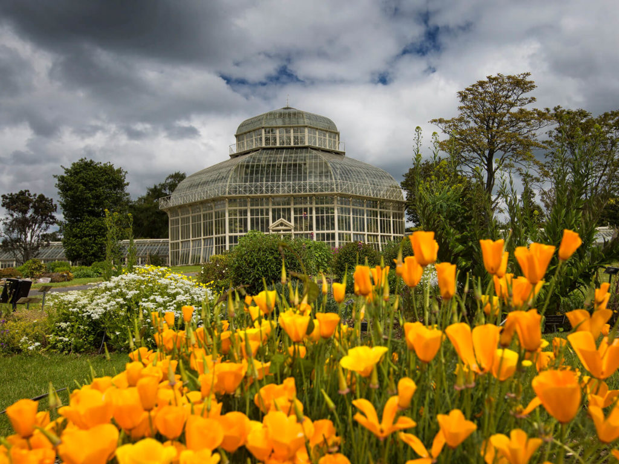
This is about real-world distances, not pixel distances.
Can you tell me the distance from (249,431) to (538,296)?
4999 mm

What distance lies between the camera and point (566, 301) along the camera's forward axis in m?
5.92

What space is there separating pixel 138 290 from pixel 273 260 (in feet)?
11.8

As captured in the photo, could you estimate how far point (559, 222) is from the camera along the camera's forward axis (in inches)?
202

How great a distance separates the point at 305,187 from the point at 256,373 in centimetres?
2516

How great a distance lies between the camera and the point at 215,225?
89.5ft

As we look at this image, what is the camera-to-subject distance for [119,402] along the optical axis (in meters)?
0.76

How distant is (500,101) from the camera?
70.9 ft

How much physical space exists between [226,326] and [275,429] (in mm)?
862

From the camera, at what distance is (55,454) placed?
2.66ft

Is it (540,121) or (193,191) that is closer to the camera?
(540,121)

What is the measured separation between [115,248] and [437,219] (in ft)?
22.2

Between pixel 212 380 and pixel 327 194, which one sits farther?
pixel 327 194

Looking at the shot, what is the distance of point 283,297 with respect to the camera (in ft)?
4.42

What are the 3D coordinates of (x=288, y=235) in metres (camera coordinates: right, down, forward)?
(-0.75, 0.12, 16.84)

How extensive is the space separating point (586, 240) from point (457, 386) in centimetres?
540

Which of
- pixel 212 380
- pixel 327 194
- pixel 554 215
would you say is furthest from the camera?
pixel 327 194

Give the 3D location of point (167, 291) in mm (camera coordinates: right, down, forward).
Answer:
(-1854, 779, 6091)

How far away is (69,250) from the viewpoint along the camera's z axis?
98.8ft

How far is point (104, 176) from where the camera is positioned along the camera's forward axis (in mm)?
31260

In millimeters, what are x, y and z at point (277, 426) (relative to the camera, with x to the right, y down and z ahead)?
(-48, 303, 711)

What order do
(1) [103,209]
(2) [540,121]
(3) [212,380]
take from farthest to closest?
(1) [103,209] > (2) [540,121] > (3) [212,380]

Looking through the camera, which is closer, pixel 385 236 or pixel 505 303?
pixel 505 303
